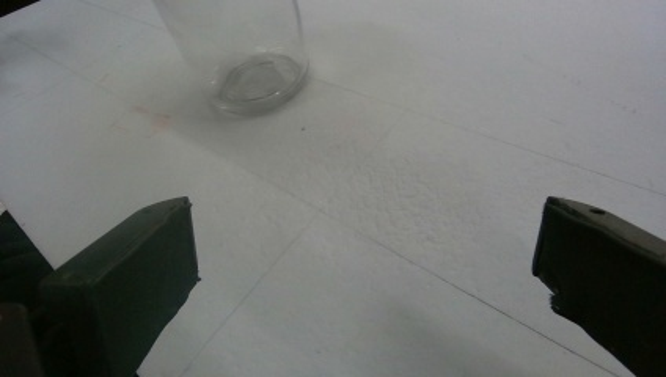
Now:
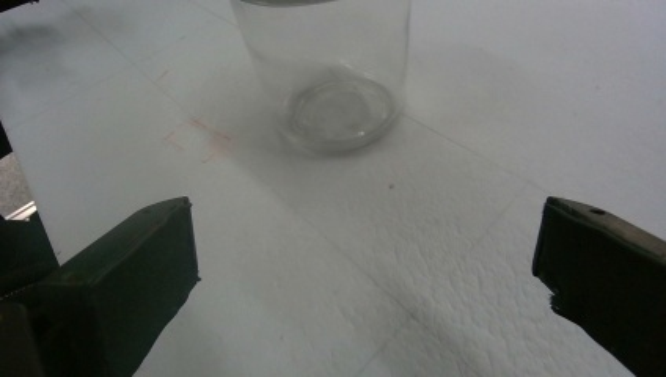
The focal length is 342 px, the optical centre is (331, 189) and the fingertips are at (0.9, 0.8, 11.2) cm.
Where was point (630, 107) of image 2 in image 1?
[482, 49]
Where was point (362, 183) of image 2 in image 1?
[279, 130]
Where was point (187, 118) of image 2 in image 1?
[130, 107]
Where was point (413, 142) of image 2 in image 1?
[318, 95]
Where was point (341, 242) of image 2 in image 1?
[265, 173]
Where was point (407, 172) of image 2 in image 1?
[314, 116]
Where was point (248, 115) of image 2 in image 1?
[184, 97]
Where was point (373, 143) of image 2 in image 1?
[287, 101]
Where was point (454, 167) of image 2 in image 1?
[351, 107]
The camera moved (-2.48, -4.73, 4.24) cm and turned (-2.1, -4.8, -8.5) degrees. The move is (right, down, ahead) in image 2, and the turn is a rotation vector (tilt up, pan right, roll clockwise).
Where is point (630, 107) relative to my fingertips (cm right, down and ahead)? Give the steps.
Same point in image 1: (482, 49)
Lens distortion: small
With the camera's turn undone = (482, 49) rotated by (2.1, 4.8, 8.5) degrees = (542, 55)
Shift in x = 542 - 630 = -88 px
Pixels from centre = 542 - 331 = 211 px
Depth = (focal length * move right - pixels from centre * move ahead) / shift = (342 * (-2.48) - 211 * 4.24) / (-88) = (-848.16 - 894.64) / (-88) = -1742.8 / (-88) = 19.8 cm
Right of the camera ~ 17.5 cm
Down from the camera ~ -4.8 cm
From the fingertips = (right, down, depth) - fingertips = (17.5, -4.8, 19.8) - (0.9, 0.8, 11.2) = (16.6, -5.6, 8.6) cm
Between the fingers? no
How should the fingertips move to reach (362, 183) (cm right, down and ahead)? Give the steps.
Same point in image 1: (279, 130)
Lens distortion: small
With the camera's turn undone = (279, 130) rotated by (2.1, 4.8, 8.5) degrees = (318, 113)
Shift in y = 113 - 183 = -70 px
Pixels from centre = 113 - 189 = -76 px
Depth = (focal length * move down - pixels from centre * move ahead) / shift = (342 * (-4.73) - (-76) * 4.24) / (-70) = (-1617.66 - (-322.24)) / (-70) = -1295.42 / (-70) = 18.5 cm
Right of the camera = (x - centre x) * depth / focal length = (362 - 331) * 18.5 / 342 = 1.7 cm
Down from the camera = (y - centre y) * depth / focal length = (183 - 189) * 18.5 / 342 = -0.3 cm
From the fingertips = (right, down, depth) - fingertips = (1.7, -0.3, 18.5) - (0.9, 0.8, 11.2) = (0.8, -1.1, 7.3) cm
Between the fingers? no
